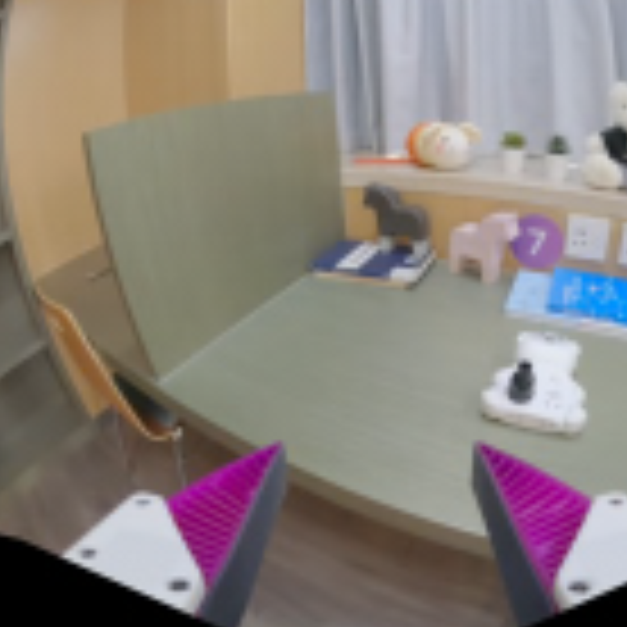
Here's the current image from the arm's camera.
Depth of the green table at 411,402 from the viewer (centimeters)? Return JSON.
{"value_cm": 49.3}

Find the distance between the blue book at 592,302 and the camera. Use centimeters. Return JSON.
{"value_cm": 56.4}

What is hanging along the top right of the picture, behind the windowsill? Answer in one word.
Curtain

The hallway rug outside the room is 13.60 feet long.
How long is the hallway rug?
The hallway rug is 13.60 feet long.

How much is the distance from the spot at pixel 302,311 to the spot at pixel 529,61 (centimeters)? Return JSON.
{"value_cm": 99.4}

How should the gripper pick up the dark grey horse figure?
Grip it gently around the middle of its body and lift it straight up so it doesn't tip over.

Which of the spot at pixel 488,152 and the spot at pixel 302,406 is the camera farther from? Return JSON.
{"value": "spot at pixel 488,152"}

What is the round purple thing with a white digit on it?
It is a number sign showing a 7.

